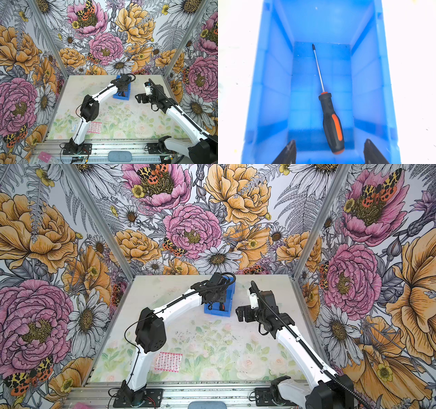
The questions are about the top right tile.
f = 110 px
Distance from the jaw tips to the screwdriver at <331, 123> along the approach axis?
Close to 8.6 centimetres.
